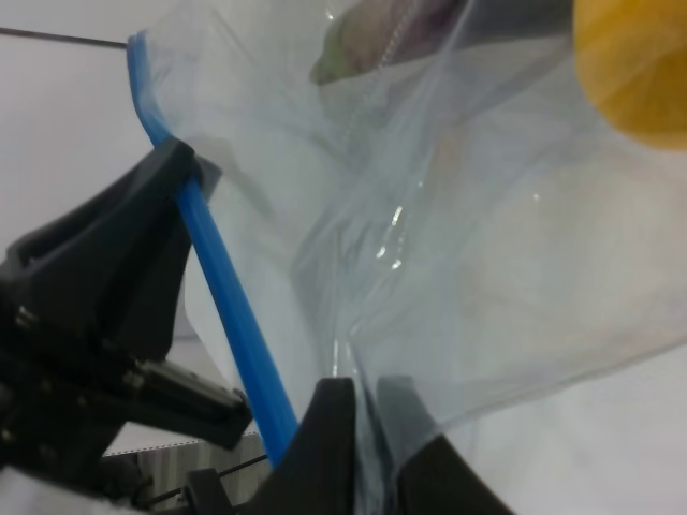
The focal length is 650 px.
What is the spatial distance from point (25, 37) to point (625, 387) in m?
0.691

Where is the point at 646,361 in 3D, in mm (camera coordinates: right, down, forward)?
(107, 37, 236)

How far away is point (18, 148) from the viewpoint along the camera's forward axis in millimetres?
726

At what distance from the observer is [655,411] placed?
0.228 meters

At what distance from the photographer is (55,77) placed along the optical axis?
714mm

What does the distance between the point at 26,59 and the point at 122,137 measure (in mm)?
124

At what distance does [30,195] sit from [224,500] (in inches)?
16.25

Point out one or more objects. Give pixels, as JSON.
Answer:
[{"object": "rounded yellow-orange fruit", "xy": [634, 63]}]

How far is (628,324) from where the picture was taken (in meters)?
0.243

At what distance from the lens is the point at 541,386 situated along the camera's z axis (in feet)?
0.889

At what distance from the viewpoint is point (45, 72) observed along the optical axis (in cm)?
70.9

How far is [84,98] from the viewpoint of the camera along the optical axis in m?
0.729

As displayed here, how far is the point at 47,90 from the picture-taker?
71.5 centimetres

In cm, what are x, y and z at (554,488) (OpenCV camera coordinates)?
(8.4, 9.3, 26.7)

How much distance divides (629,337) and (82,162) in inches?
26.32
